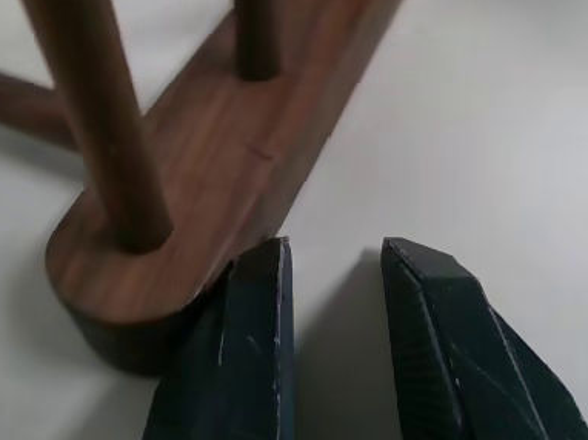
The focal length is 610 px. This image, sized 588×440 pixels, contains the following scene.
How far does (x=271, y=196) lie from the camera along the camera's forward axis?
0.329 ft

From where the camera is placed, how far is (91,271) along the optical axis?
0.085 meters

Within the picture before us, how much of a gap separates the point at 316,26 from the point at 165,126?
0.123 ft

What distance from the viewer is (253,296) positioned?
0.076m

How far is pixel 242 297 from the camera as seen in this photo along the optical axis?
0.076m

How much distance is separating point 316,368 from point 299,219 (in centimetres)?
3.1

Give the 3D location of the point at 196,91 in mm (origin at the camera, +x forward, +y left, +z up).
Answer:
(108, 17, 23)

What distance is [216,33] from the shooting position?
117 mm

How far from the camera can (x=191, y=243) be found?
0.289 feet

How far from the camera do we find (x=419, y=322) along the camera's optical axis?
7.5cm

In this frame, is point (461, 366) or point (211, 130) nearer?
point (461, 366)

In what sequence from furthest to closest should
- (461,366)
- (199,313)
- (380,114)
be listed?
1. (380,114)
2. (199,313)
3. (461,366)

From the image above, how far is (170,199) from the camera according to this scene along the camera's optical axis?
0.093m

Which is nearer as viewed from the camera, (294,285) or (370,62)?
(294,285)

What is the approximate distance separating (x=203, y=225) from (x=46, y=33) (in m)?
0.036

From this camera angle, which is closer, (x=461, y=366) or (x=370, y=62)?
(x=461, y=366)

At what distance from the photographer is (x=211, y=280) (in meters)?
0.086

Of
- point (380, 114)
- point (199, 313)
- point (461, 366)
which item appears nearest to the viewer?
point (461, 366)

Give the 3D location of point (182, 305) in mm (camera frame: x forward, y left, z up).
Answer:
(82, 15, -12)

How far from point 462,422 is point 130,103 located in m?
0.050

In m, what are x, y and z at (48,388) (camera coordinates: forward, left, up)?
(0.097, 0.039, -0.027)

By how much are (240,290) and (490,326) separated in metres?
0.030

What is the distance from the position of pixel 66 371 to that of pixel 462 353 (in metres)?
0.064
